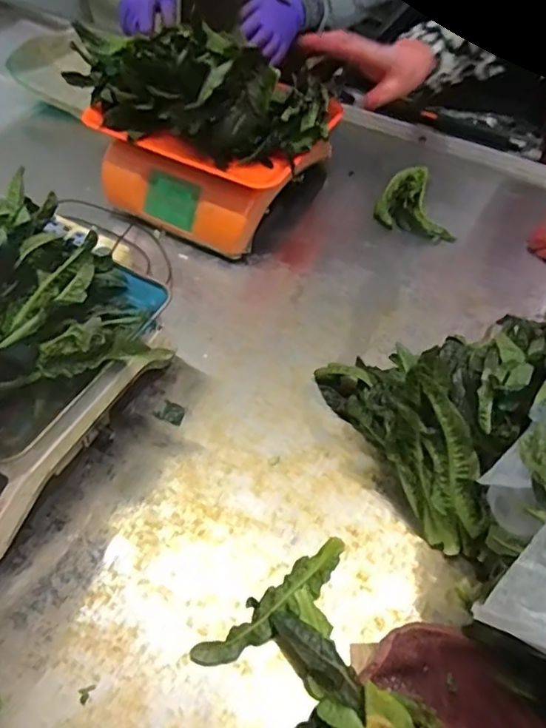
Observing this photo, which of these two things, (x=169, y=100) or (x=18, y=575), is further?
(x=169, y=100)

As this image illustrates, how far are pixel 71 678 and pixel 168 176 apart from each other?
58.0 centimetres

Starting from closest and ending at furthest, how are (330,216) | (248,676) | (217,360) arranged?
1. (248,676)
2. (217,360)
3. (330,216)

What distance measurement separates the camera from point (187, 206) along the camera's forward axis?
0.767m

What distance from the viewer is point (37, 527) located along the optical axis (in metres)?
0.546

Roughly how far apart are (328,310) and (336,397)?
0.142 m

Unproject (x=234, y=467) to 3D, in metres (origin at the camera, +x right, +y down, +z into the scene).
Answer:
(-0.039, 0.107, 0.593)

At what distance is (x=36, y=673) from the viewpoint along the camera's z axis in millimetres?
472

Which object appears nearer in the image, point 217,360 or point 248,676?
point 248,676

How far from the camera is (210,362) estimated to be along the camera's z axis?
26.58 inches

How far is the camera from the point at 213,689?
46.8 centimetres

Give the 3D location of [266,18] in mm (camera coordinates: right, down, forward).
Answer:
(-9, -512, 858)

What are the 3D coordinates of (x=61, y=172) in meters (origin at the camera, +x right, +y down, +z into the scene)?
(-0.379, -0.343, 1.038)

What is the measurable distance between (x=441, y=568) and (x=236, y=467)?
0.219m

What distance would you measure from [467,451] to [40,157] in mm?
865

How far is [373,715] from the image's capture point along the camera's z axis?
17.36 inches

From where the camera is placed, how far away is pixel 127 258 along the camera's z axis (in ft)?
2.425

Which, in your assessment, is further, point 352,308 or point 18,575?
point 352,308

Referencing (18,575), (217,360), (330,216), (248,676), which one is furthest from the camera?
(330,216)

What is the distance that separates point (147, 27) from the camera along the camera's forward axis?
0.800m

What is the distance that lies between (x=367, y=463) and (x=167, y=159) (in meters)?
0.456

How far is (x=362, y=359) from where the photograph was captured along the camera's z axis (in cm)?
69.1

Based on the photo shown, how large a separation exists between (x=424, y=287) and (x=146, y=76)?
0.437 m
